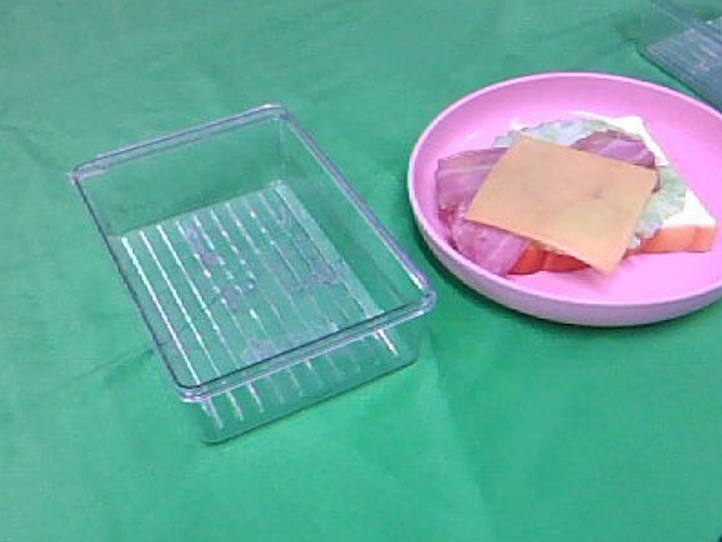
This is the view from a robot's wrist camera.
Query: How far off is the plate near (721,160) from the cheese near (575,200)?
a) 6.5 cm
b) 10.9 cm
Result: b
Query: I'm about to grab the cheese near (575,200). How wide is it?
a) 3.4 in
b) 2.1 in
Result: a
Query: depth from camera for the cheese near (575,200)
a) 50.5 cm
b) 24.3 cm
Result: a
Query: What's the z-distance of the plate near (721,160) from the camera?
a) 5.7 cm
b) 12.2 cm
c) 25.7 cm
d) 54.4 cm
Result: d
